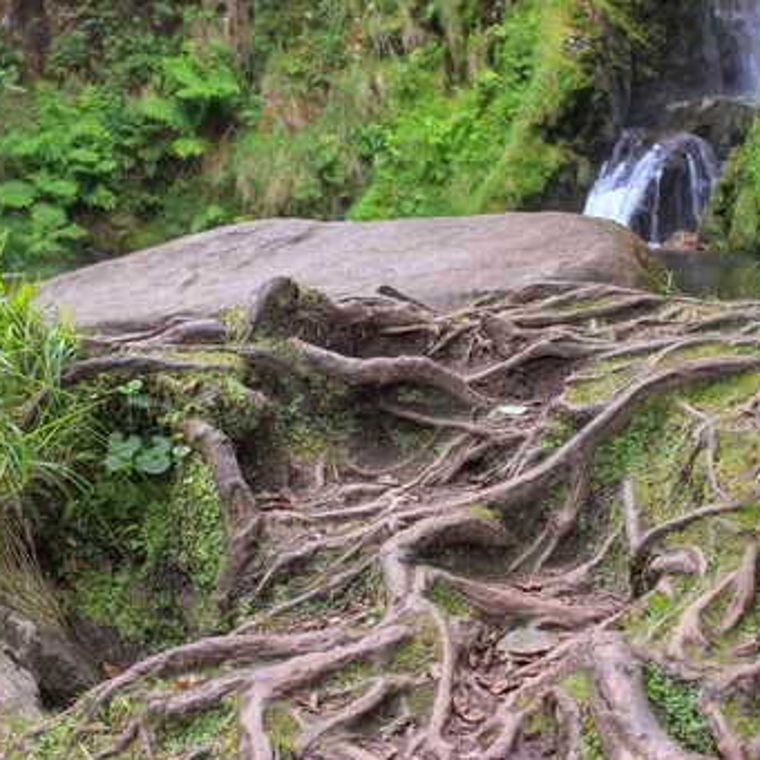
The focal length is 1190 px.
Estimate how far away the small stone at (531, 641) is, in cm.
343.3
